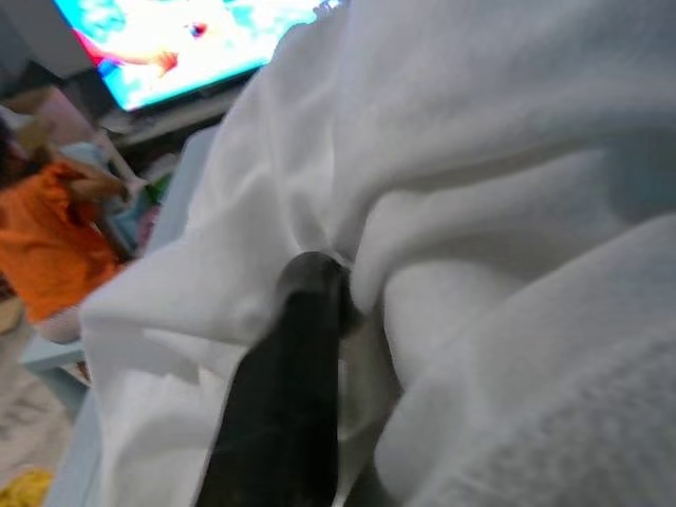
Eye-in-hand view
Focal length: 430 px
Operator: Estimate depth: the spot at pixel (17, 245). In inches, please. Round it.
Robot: 36 inches
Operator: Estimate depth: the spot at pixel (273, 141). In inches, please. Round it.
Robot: 5 inches
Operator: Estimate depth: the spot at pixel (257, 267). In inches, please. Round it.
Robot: 4 inches
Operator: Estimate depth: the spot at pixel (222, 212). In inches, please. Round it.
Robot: 5 inches
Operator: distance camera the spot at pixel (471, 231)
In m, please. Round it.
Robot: 0.07 meters
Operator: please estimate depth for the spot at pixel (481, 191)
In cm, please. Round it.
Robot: 7 centimeters
